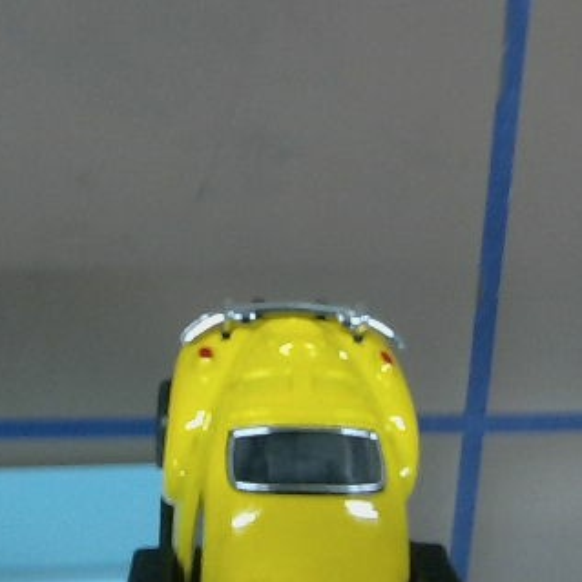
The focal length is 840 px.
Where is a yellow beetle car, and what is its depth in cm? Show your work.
Pixel: (287, 440)
Opposite edges: (172, 515), (405, 515)
Apparent span = 405 - 172 = 233 px
True span ≈ 4.1 cm
Distance = focal length * true span / apparent span = 840 * 4.1 / 233 = 14.8 cm
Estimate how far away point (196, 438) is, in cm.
14.9
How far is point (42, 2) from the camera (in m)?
0.323
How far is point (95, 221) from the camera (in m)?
0.347
